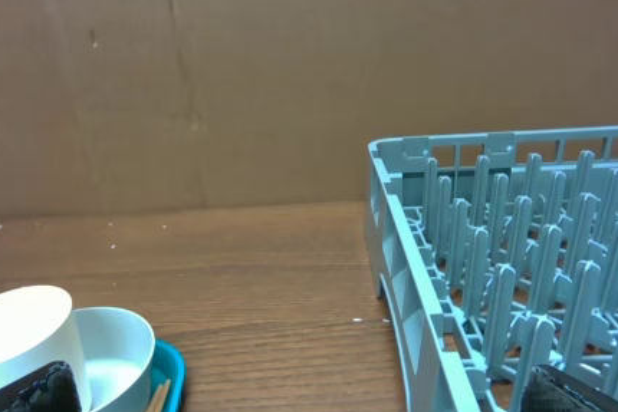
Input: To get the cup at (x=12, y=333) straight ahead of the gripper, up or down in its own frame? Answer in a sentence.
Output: Move the gripper down.
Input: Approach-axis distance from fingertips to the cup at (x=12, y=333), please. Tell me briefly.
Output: Approx. 14.5 cm.
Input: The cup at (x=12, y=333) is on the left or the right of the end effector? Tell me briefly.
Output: Going by the photo, left.
